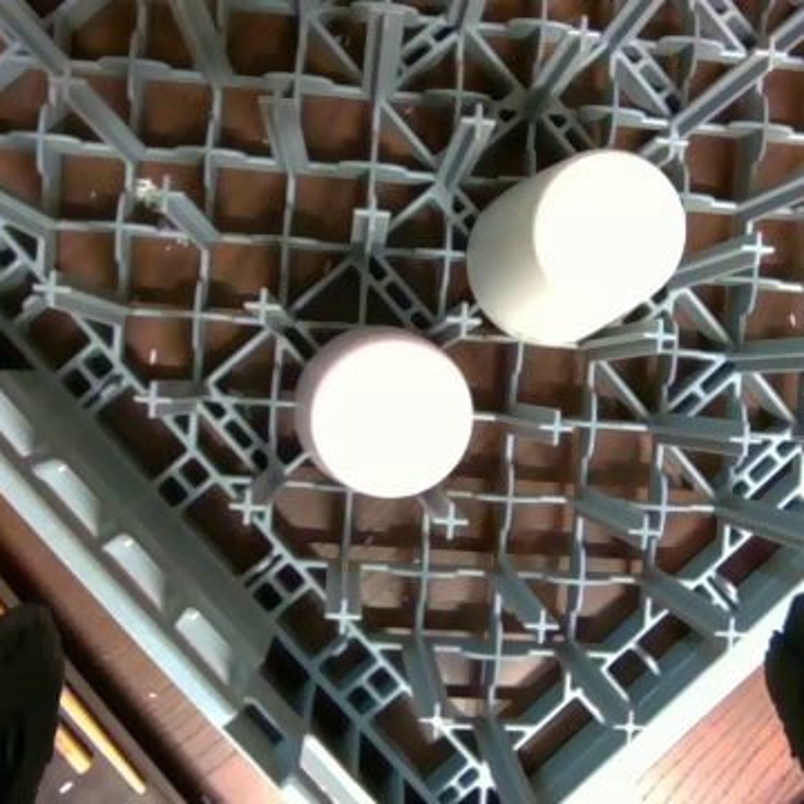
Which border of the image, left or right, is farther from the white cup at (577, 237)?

left

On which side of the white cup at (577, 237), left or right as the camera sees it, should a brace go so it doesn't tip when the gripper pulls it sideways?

left

